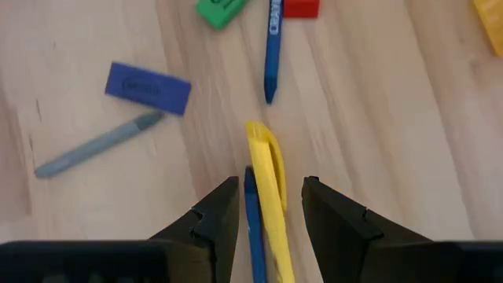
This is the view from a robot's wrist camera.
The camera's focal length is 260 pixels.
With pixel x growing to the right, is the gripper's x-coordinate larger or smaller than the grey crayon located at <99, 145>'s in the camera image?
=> larger
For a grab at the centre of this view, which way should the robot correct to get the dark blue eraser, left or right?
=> left
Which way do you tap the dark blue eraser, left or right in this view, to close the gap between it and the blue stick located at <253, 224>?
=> right
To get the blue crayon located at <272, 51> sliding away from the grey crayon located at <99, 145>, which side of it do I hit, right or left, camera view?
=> left
